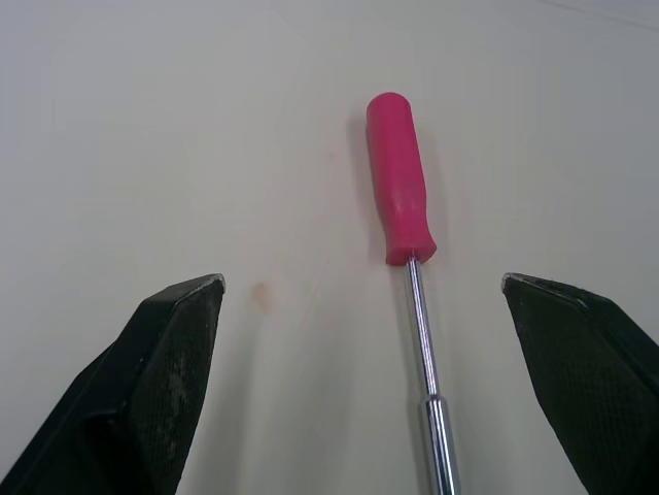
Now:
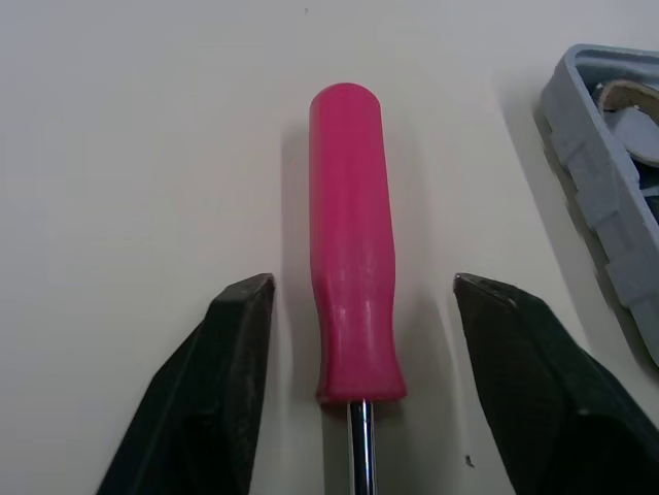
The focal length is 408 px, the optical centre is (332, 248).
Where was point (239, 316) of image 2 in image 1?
on the gripper
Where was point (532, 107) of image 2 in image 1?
out of view
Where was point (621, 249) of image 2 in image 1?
out of view
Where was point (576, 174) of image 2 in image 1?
out of view
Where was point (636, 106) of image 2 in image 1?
out of view
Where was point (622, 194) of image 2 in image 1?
out of view
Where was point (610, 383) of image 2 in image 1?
on the gripper
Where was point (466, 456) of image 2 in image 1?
out of view
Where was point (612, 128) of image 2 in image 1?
out of view
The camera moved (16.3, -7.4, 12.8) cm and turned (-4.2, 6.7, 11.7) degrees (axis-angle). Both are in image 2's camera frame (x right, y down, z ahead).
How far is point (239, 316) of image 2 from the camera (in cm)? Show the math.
In image 1: it moves with the camera, so can't triangulate
Depth ≈ 8.1 cm
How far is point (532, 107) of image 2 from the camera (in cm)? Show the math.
In image 1: out of view, so can't triangulate
Depth ≈ 15.0 cm
